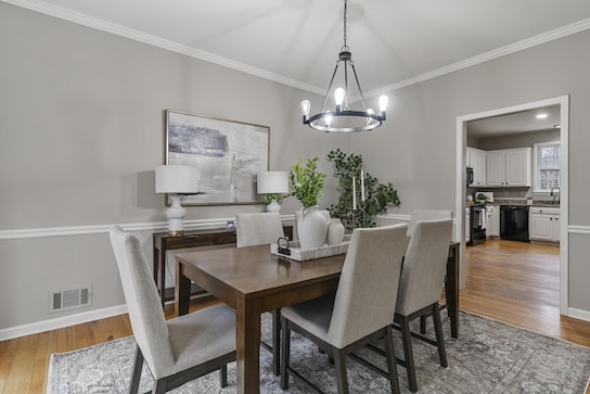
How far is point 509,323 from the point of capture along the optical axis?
2.66m

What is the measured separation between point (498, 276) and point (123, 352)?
173 inches

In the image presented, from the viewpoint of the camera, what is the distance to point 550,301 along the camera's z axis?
3.17 meters

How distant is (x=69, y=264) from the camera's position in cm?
279

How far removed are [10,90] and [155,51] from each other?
1218 millimetres

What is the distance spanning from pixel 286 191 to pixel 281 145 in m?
0.79

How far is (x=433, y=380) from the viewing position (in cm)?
189

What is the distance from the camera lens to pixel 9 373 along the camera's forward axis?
6.77 feet

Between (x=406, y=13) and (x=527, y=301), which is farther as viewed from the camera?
(x=527, y=301)

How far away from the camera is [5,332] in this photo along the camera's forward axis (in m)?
2.53

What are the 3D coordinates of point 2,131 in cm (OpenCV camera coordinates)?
(-224, -50, 249)

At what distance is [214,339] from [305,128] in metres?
3.35

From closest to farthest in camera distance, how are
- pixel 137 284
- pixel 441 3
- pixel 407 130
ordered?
pixel 137 284
pixel 441 3
pixel 407 130

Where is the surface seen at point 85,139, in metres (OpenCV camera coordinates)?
(-1.83, -0.51, 2.81)

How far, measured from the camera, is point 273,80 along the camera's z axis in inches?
158

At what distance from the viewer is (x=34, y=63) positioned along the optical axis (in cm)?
260

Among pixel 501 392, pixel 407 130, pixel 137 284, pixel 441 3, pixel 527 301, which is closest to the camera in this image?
pixel 137 284

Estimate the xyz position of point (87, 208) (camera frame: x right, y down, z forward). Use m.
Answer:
(-1.82, 0.10, 2.84)

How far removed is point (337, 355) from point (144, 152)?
8.57ft

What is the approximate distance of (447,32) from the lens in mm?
2824

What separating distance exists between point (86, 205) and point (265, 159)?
191 cm

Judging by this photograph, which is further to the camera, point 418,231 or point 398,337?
point 398,337

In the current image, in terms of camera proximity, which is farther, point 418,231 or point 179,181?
point 179,181
